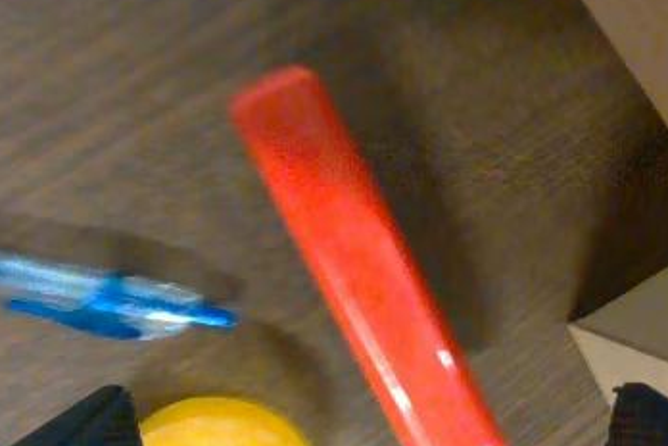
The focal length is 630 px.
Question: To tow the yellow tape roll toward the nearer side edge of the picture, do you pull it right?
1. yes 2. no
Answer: 2.

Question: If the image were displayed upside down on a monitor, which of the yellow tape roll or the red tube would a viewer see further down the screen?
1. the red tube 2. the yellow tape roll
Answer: 1.

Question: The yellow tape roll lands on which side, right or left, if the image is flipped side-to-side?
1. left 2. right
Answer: 2.

